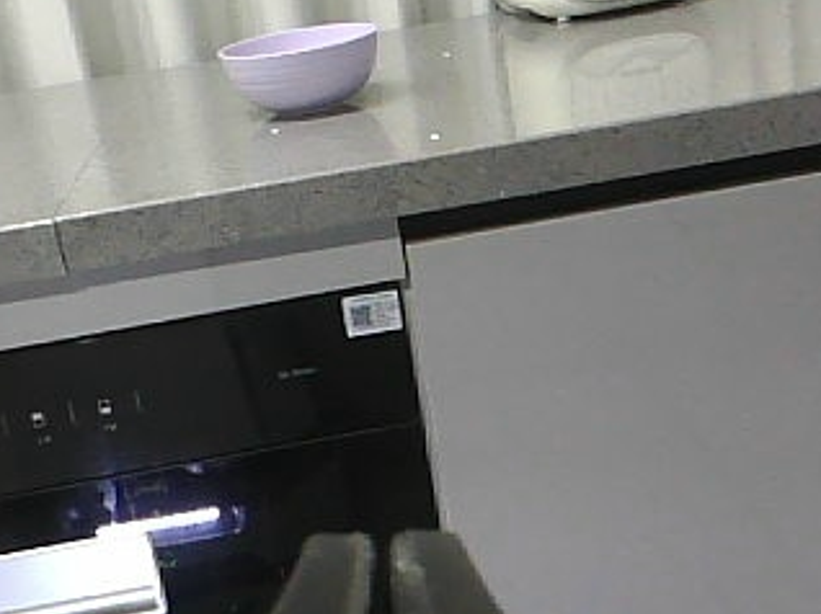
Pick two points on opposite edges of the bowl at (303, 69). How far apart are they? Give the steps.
Real size ≈ 11.5 cm
Endpoints: (232, 80), (372, 60)
Size in pixels = √((372 − 232)² + (80 − 60)²) = 141 px
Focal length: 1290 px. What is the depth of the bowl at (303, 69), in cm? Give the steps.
Depth = focal length × real size ÷ size in pixels = 1290 × 11.5 ÷ 141 = 105.2 cm
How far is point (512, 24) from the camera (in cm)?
137.0
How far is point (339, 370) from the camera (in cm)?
93.6
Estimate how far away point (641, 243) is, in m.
0.915
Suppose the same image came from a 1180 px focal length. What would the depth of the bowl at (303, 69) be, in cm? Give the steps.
Depth = focal length × real size ÷ size in pixels = 1180 × 11.5 ÷ 141 = 96.2 cm
